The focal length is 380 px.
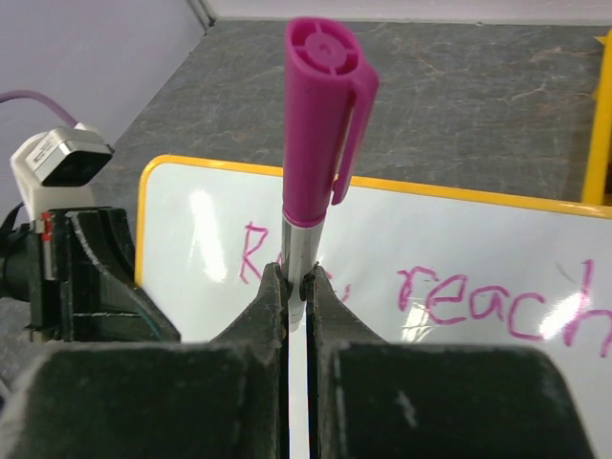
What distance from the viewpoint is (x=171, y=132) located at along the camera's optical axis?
62.2 centimetres

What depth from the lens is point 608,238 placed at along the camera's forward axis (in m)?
0.17

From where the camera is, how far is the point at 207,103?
24.75 inches

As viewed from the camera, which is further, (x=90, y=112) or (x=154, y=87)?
(x=154, y=87)

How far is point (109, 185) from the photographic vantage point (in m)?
0.61

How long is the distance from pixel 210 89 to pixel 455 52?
39.5 centimetres

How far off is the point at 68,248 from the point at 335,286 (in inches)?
7.72

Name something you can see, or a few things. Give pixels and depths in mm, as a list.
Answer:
- marker (320, 124): 63 mm

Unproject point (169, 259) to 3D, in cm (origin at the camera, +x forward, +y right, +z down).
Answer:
(27.9, -10.0, 2.2)

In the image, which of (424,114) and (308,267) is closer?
(308,267)

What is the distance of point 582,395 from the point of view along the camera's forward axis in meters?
0.17

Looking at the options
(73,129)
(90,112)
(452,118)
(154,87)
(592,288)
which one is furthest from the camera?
(154,87)

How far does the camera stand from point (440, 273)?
197 mm

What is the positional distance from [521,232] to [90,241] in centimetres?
27.8

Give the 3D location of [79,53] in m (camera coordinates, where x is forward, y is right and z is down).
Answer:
(0.640, -0.389, -0.307)

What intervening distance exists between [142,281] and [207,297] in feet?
0.19

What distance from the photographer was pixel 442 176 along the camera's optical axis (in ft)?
1.33

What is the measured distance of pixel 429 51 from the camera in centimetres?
51.0
